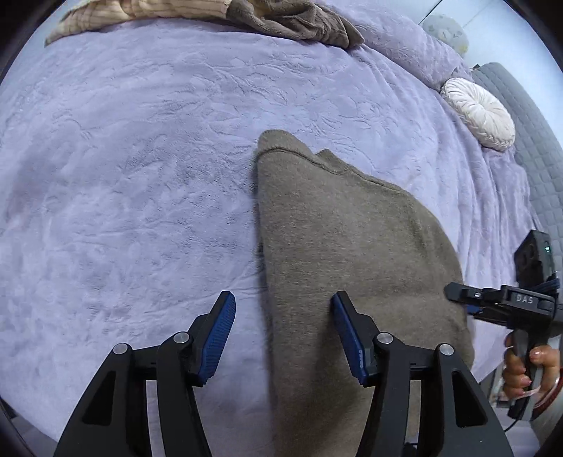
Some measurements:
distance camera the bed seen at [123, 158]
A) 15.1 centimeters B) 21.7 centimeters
A
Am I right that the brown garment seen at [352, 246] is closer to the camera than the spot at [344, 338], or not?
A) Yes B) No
B
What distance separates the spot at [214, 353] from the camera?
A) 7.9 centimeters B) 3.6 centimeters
A
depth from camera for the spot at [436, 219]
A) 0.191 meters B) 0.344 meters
A
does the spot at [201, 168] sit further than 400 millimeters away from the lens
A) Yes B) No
B
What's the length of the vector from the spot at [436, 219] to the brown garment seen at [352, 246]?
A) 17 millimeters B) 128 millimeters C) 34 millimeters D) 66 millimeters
B
